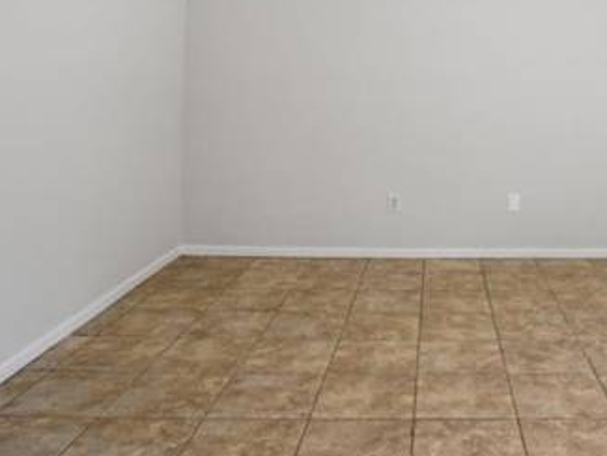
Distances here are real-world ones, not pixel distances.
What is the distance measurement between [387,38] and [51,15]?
7.04 ft

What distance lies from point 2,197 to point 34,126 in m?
0.36

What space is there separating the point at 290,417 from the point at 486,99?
2766 mm

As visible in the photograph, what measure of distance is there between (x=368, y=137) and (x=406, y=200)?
53 centimetres

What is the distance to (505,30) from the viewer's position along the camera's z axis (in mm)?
4429

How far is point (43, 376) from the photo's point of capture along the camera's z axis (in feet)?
10.6

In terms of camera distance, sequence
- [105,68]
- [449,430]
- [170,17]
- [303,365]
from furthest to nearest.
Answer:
1. [170,17]
2. [105,68]
3. [303,365]
4. [449,430]

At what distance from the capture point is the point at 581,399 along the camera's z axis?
8.45 feet

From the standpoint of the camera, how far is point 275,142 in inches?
192

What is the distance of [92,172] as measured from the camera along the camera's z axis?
3802 millimetres

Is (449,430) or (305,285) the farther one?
(305,285)

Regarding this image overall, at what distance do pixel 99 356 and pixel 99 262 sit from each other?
702 millimetres

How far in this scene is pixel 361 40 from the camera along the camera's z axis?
15.2 ft

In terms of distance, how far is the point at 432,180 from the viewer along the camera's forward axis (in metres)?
4.70

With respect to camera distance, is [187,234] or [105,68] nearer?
[105,68]

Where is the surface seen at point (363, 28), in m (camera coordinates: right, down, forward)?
(0.42, -1.40, 4.62)

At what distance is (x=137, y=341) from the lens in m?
3.58

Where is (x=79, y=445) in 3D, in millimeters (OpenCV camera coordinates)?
(-706, 715, 2643)

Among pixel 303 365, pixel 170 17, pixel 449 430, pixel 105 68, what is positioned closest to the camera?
pixel 449 430

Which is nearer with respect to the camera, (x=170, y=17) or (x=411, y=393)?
(x=411, y=393)

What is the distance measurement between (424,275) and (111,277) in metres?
1.82

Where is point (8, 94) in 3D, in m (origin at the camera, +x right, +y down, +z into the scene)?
(-1.15, -0.56, 3.06)

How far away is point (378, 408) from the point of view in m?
2.68
